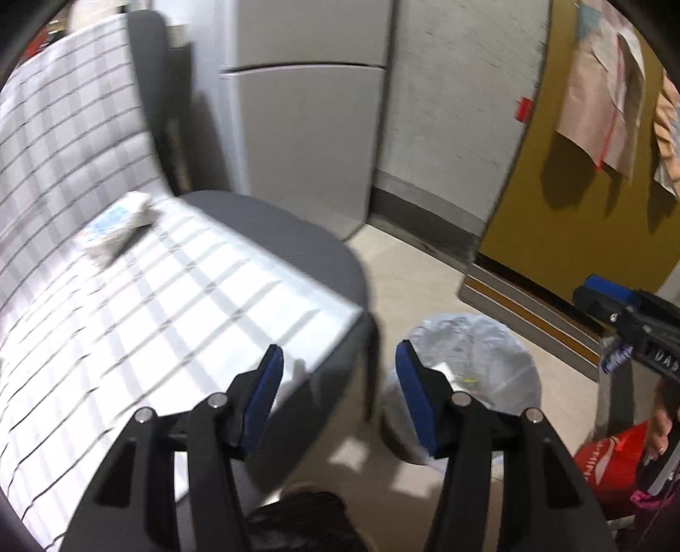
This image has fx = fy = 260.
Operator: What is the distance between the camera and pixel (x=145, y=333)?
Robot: 0.157 m
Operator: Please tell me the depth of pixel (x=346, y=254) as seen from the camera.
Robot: 0.219 m
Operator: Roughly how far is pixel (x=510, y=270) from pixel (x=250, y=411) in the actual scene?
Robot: 1.000 m
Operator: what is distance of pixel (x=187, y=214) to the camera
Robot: 0.260 m
